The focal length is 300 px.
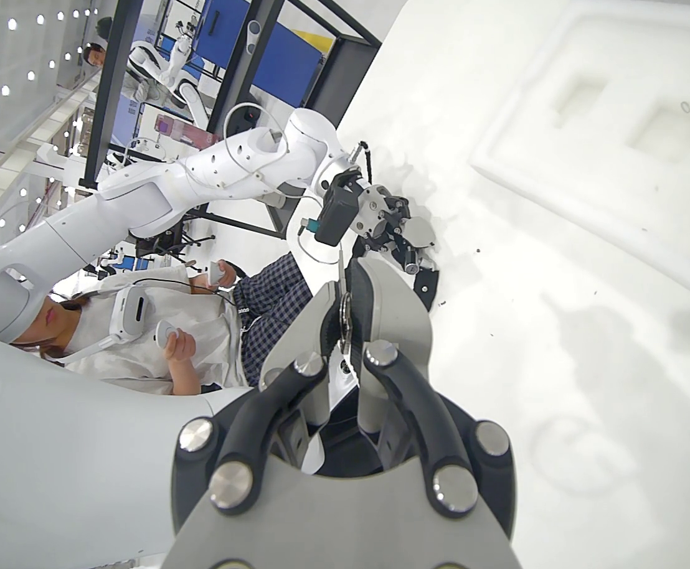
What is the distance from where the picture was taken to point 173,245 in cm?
309.4

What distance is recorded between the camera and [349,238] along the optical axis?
0.581 meters

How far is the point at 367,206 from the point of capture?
0.427m

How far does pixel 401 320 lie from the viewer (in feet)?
0.329

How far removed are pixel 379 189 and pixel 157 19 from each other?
5273 mm

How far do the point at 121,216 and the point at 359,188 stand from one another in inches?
15.90

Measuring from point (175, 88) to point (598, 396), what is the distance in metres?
3.219

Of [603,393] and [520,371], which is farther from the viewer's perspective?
[520,371]

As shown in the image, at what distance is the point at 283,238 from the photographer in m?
1.227

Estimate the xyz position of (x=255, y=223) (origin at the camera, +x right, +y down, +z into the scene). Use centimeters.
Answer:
(-76.3, -50.5, 251.2)

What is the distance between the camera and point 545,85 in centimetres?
30.8

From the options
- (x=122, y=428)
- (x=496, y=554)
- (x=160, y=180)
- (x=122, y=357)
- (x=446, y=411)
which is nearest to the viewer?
(x=496, y=554)

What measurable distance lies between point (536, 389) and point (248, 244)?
8.187ft

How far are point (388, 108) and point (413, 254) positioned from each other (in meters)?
0.315

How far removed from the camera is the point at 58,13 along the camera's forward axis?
3.773 meters

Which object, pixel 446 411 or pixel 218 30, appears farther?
pixel 218 30

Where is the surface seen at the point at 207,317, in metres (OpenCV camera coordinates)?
(-0.429, 0.104, 0.934)

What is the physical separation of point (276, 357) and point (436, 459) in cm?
5.4

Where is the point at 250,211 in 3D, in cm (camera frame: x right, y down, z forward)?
(-83.4, -63.0, 261.7)

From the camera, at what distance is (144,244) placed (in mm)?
3135

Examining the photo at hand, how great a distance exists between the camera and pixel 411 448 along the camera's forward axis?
69 millimetres

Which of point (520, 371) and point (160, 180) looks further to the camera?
point (160, 180)

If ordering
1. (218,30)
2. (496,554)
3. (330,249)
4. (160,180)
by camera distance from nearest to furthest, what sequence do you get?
(496,554) < (160,180) < (330,249) < (218,30)
